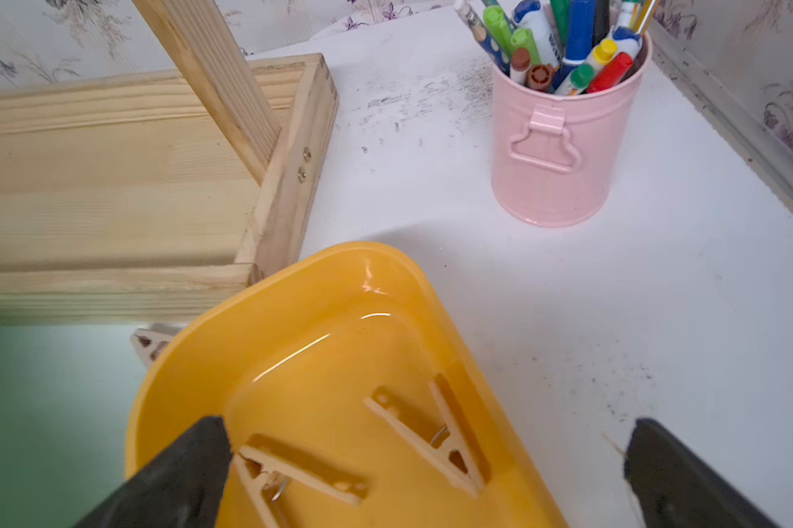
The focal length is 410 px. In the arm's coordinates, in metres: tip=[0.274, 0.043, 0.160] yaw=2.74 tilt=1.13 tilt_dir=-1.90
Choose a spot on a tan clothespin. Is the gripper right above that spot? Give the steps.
Tan clothespin: at (460, 467)
Going straight down, the gripper lands at: (466, 502)
Offset right in the picture ≈ -0.002 m
Offset up in the picture ≈ 0.014 m
Picture right, in the arm's axes = (cos(yaw), sin(yaw)) = (cos(2.74), sin(2.74)) = (-0.920, 0.391)
Picture up, in the arm's axes = (-sin(yaw), cos(yaw)) = (-0.391, -0.920)
Move = offset right * picture right + offset up * picture up = -0.002 * (-0.920, 0.391) + 0.014 * (-0.391, -0.920) = (-0.004, -0.014) m
Target = tip + move = (0.274, 0.043) + (-0.004, -0.014) = (0.270, 0.029) m
Distance to move = sqrt((-0.004)^2 + (-0.014)^2) = 0.015 m
Lined up (within 0.02 m)? 0.015 < 0.02, so yes
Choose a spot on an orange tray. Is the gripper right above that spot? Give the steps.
Orange tray: at (343, 327)
Going straight down, the gripper lands at: (466, 502)
Offset right in the picture ≈ -0.077 m
Offset up in the picture ≈ 0.093 m
Picture right, in the arm's axes = (cos(yaw), sin(yaw)) = (cos(2.74), sin(2.74)) = (-0.920, 0.391)
Picture up, in the arm's axes = (-sin(yaw), cos(yaw)) = (-0.391, -0.920)
Move = offset right * picture right + offset up * picture up = -0.077 * (-0.920, 0.391) + 0.093 * (-0.391, -0.920) = (0.034, -0.116) m
Target = tip + move = (0.274, 0.043) + (0.034, -0.116) = (0.308, -0.073) m
Distance to move = sqrt(0.034^2 + (-0.116)^2) = 0.121 m
Lined up (within 0.02 m)? 0.121 >= 0.02, so no
